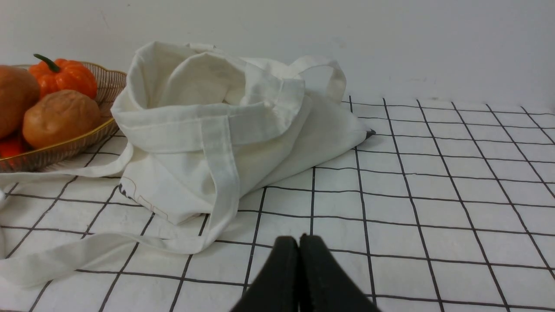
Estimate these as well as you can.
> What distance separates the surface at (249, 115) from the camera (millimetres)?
Roughly 356mm.
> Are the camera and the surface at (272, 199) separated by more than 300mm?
Yep
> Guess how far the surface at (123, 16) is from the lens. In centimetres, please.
Somewhere near 55.9cm.
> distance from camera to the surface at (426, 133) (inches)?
Approximately 19.6in.
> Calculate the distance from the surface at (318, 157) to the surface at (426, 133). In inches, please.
Close to 6.2in.
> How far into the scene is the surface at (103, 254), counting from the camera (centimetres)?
Around 32.2cm.
